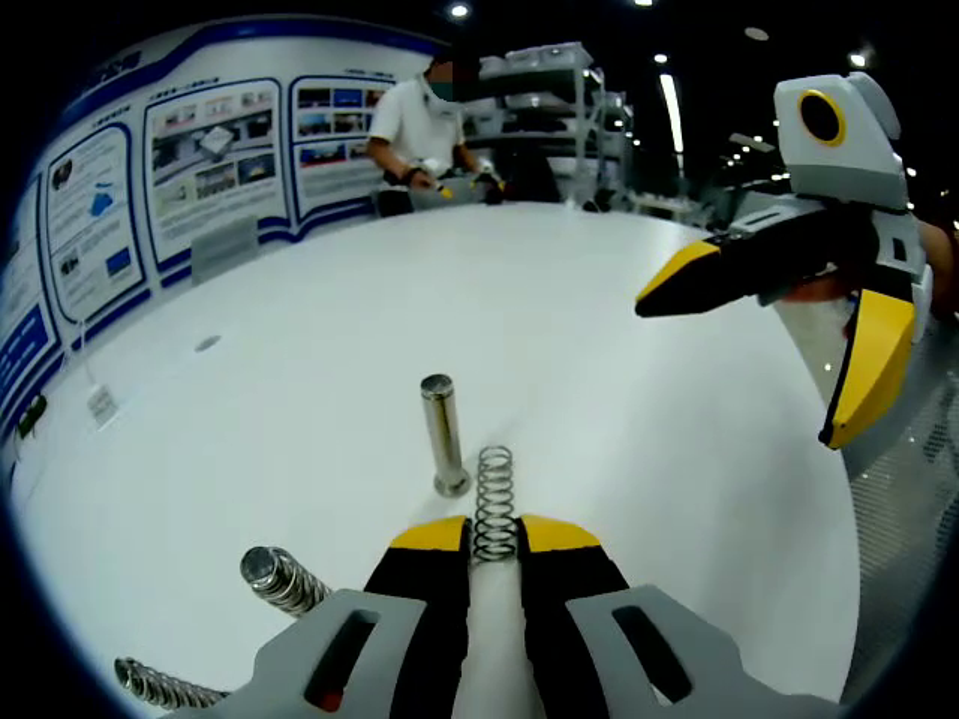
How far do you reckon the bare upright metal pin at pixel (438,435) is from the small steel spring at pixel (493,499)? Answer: My estimate is 1.6 inches.
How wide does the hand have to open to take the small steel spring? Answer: I'd put it at 0.6 inches.
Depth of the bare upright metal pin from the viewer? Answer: Its depth is about 4.5 inches.
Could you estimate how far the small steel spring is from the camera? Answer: It's 5.1 inches away.
